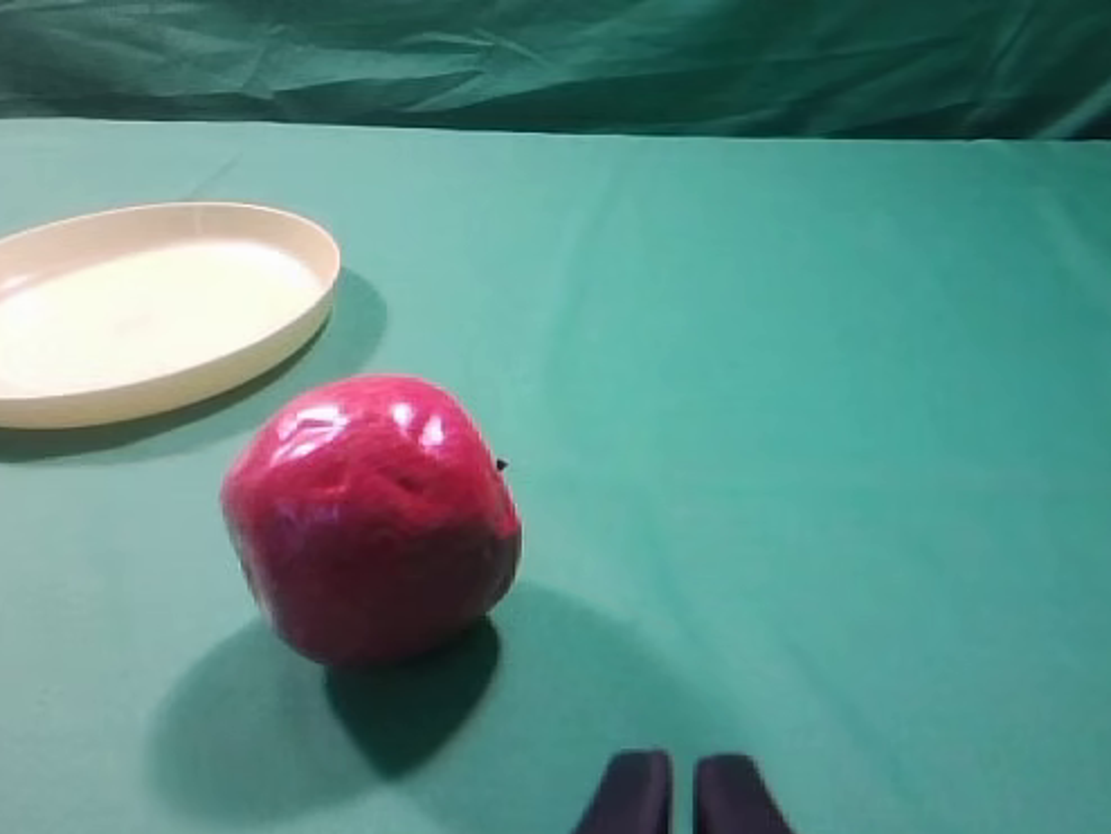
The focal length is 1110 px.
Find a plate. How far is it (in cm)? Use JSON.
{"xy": [127, 313], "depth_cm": 47.5}
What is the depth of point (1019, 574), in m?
0.345
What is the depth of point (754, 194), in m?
0.589
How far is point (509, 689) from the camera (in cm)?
30.8
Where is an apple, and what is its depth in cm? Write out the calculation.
Position in the image: (372, 522)
Endpoints: (325, 385), (422, 653)
Apparent span = sqrt((422 - 325)^2 + (653 - 385)^2) = 285 px
Physical span: about 7.6 cm
Distance from the camera = focal length * physical span / apparent span = 1110 * 7.6 / 285 = 29.6 cm
